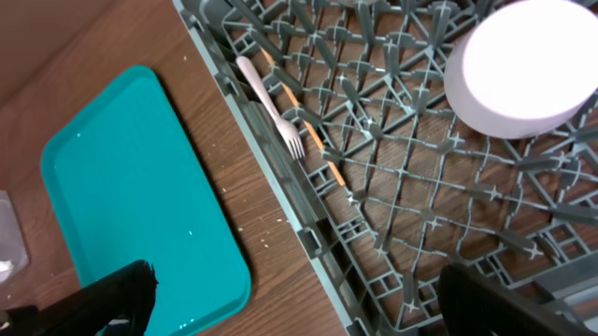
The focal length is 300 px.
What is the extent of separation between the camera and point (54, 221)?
1.815 ft

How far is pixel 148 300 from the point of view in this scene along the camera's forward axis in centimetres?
9.3

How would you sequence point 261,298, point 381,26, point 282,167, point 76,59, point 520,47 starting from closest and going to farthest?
point 520,47, point 282,167, point 381,26, point 261,298, point 76,59

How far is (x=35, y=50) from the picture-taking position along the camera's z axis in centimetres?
54.5

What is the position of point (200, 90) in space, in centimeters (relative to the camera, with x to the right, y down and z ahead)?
(-14.4, -11.5, 45.4)

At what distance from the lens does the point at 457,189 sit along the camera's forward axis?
325mm

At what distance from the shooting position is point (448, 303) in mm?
90

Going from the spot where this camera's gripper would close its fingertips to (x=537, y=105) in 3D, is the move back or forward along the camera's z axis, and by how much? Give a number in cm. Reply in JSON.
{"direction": "forward", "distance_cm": 13.4}

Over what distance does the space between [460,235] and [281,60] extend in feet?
0.97

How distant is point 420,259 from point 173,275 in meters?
0.35

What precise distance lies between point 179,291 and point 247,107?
295 millimetres

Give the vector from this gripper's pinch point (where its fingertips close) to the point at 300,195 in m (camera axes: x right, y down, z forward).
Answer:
(0.004, -0.004, 0.231)

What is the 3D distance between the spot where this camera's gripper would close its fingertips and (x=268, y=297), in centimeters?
34.1

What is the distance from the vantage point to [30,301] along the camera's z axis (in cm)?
56.6

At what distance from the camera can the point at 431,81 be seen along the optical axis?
33.9 centimetres

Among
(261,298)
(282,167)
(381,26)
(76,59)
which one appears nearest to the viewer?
(282,167)

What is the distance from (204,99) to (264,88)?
0.379ft

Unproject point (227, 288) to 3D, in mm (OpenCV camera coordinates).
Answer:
(-95, 170, 419)

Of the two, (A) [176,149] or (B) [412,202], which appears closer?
(B) [412,202]

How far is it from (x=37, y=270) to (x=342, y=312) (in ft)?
1.99

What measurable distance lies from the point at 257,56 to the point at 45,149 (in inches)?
17.18

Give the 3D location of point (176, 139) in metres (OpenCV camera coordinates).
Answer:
(-0.183, -0.041, 0.461)

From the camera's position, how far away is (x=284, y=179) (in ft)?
1.04

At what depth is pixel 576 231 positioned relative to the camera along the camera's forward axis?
11.15 inches

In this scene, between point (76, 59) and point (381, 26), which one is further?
point (76, 59)

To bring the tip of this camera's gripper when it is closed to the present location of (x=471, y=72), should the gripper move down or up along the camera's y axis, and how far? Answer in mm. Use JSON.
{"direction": "up", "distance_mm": 112}

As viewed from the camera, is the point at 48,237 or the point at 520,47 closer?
the point at 520,47
